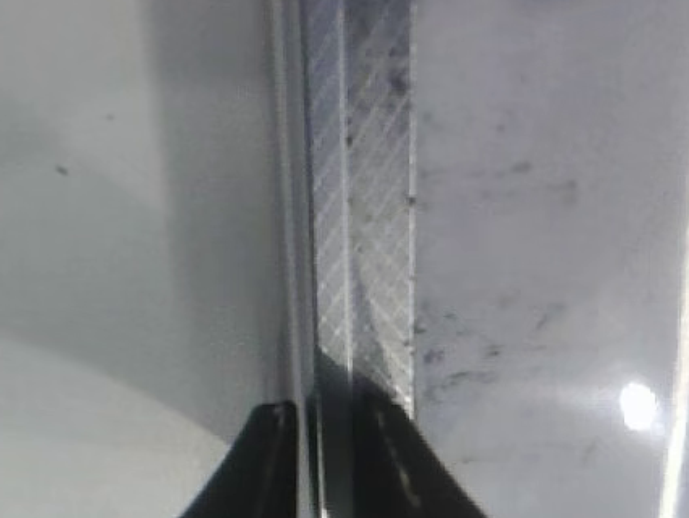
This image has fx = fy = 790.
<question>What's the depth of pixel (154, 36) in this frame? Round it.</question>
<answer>around 4 in</answer>
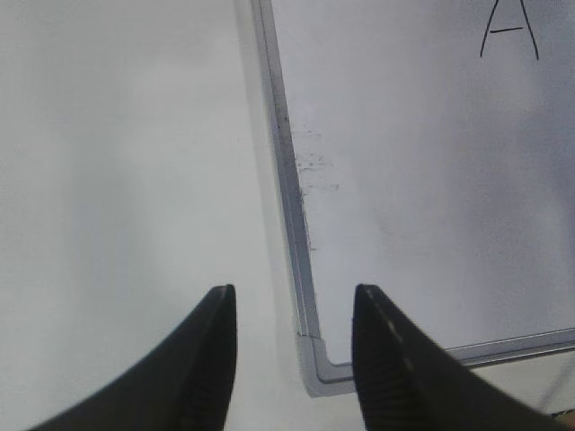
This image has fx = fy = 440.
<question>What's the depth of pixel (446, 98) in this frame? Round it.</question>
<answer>around 16 in</answer>
